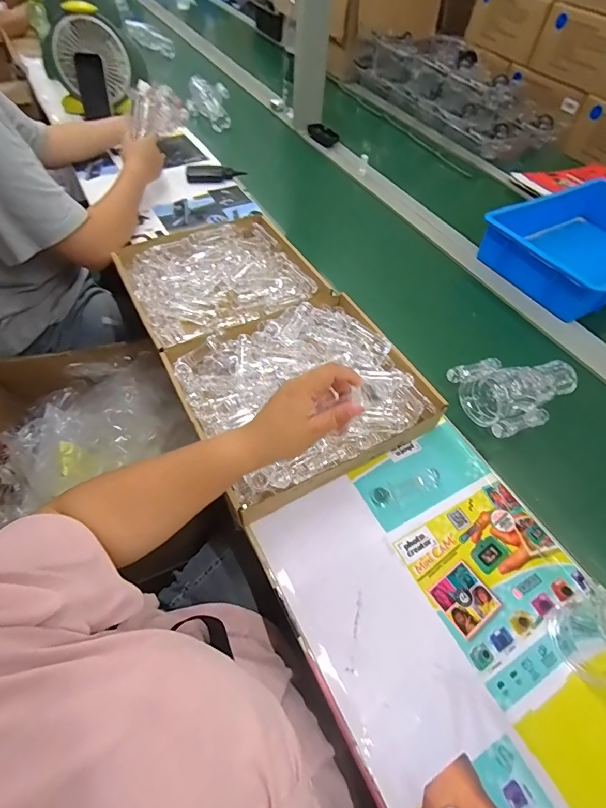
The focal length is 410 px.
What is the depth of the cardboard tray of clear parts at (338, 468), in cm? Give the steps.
Edges: (229, 503), (441, 396)
Real size ≈ 34.0 cm
Apparent size = sqrt((441 - 229)^2 + (503 - 396)^2) = 237 px
Distance = focal length * real size / apparent size = 410 * 34.0 / 237 = 58.8 cm
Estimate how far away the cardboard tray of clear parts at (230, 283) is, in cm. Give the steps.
Edges: (132, 303), (297, 251)
Real size ≈ 30.6 cm
Apparent size = sqrt((297 - 132)^2 + (303 - 251)^2) = 173 px
Distance = focal length * real size / apparent size = 410 * 30.6 / 173 = 72.5 cm
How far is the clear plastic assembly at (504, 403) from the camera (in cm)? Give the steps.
Edges: (460, 405), (577, 376)
Real size ≈ 18.4 cm
Apparent size = sqrt((577 - 460)^2 + (405 - 376)^2) = 121 px
Distance = focal length * real size / apparent size = 410 * 18.4 / 121 = 62.3 cm
